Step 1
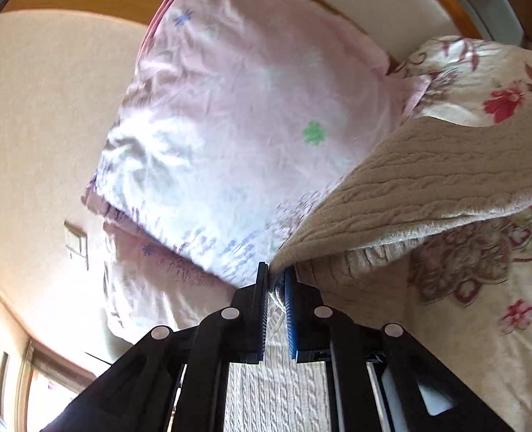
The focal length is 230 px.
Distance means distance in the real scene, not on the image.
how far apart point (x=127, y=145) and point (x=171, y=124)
9.5 cm.

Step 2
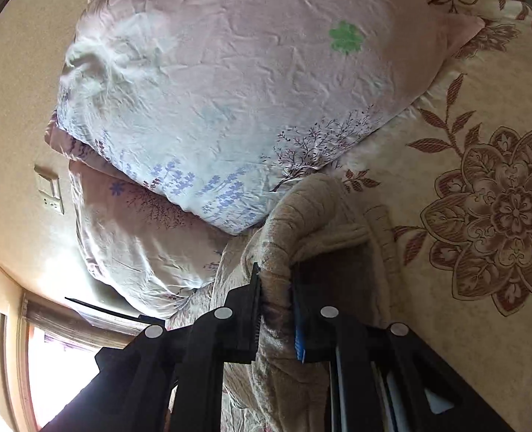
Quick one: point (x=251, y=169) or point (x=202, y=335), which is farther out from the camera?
Point (x=251, y=169).

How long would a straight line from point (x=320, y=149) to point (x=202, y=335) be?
18.3 cm.

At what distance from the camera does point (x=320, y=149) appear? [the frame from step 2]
20.0 cm.

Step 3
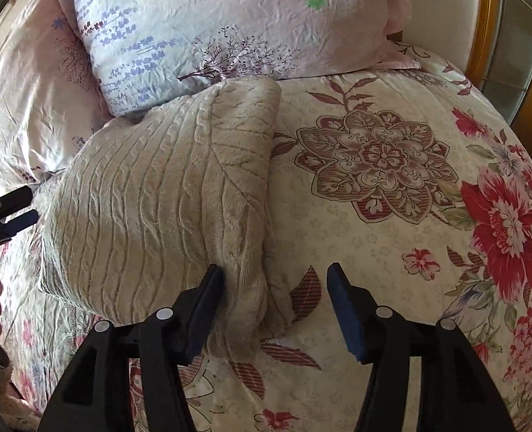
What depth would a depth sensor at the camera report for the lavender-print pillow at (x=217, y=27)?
15.9 cm.

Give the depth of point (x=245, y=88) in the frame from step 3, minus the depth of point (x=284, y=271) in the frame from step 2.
6.0 cm.

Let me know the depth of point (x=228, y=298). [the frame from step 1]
38.7 cm.

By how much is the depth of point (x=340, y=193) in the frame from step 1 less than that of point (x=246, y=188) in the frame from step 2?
13.0 cm.

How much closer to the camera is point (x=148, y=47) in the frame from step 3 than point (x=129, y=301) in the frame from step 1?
22.3 cm.

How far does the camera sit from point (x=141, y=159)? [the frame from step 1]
26.8 cm.

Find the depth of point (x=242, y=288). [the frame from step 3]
10.2 cm.

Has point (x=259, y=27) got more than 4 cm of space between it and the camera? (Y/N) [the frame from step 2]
Y.

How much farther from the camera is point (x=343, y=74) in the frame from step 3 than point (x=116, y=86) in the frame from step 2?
8.3 cm.

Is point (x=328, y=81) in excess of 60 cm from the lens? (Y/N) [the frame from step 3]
N.

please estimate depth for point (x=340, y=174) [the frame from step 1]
23.4 cm.

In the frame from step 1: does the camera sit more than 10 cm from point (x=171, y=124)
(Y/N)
Y.

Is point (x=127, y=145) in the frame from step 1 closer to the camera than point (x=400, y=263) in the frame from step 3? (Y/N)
N.

